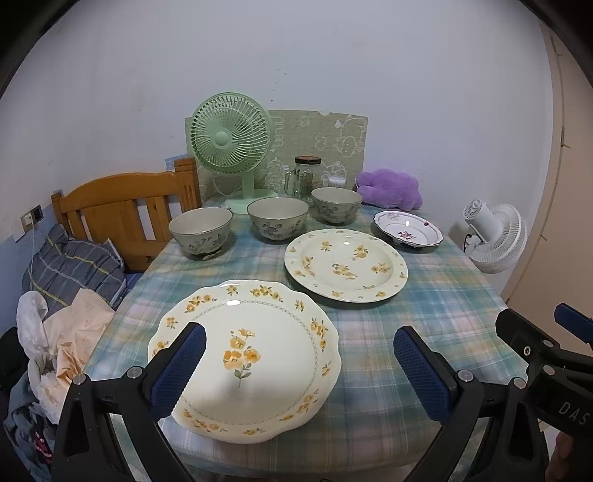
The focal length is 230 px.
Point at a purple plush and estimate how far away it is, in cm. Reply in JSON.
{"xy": [384, 188], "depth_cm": 64.0}
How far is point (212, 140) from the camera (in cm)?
44.1
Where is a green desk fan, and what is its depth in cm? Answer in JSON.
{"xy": [229, 129], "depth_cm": 42.5}
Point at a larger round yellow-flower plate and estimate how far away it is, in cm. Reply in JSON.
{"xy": [270, 363], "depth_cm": 23.1}
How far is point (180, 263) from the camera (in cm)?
38.9
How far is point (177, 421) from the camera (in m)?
0.141
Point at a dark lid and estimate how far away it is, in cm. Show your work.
Position in the image: (301, 159)
Edges: (294, 160), (321, 160)
Apparent size = 321 - 294 = 27 px
Physical size: about 7.0 cm
Distance = focal length * physical size / apparent size = 230 * 7.0 / 27 = 59.6 cm
